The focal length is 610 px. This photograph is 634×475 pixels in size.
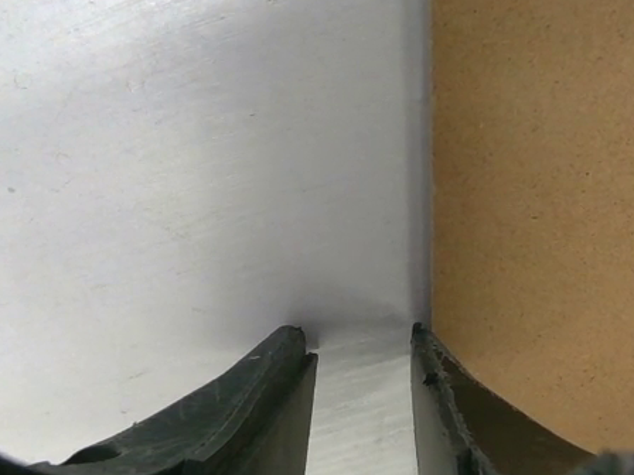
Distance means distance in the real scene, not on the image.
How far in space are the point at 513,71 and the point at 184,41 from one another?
2.40 inches

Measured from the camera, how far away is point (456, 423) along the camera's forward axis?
83 millimetres

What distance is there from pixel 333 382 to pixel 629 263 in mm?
77

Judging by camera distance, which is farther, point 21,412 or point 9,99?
point 21,412

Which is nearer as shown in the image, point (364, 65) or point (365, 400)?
point (364, 65)

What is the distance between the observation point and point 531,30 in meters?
0.111

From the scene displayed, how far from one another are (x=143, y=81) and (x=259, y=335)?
0.063 metres

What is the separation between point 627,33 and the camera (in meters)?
0.110

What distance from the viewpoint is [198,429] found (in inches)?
3.32

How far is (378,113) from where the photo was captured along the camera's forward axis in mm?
120

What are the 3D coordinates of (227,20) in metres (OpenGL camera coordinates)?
(-0.016, 0.039, -0.114)

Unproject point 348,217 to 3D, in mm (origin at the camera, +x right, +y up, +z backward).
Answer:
(7, 4, -132)

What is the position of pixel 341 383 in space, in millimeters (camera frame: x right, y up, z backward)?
(7, -37, -155)

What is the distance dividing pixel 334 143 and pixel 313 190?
0.037 feet

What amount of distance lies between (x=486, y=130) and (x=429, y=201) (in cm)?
1.9

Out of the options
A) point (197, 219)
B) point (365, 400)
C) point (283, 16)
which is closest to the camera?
point (283, 16)

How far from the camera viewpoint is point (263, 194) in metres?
0.130

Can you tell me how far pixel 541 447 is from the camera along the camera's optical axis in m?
0.072

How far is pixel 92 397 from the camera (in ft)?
0.526

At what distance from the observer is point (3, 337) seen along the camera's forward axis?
152mm

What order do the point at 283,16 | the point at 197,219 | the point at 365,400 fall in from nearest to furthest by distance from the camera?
1. the point at 283,16
2. the point at 197,219
3. the point at 365,400

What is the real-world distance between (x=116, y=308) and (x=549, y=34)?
0.361ft
